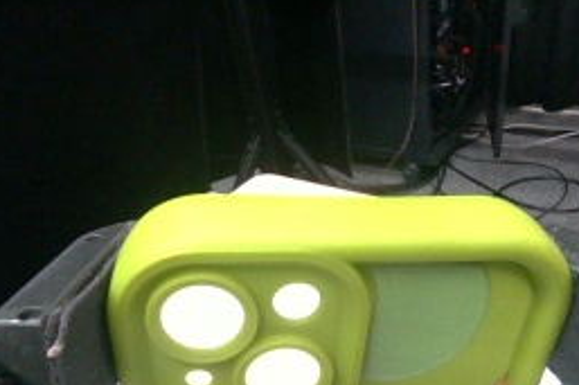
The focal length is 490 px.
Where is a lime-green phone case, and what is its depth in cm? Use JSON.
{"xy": [334, 325], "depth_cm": 7.7}
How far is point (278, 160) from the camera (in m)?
1.672
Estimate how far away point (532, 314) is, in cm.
7.9
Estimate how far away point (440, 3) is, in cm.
188.1
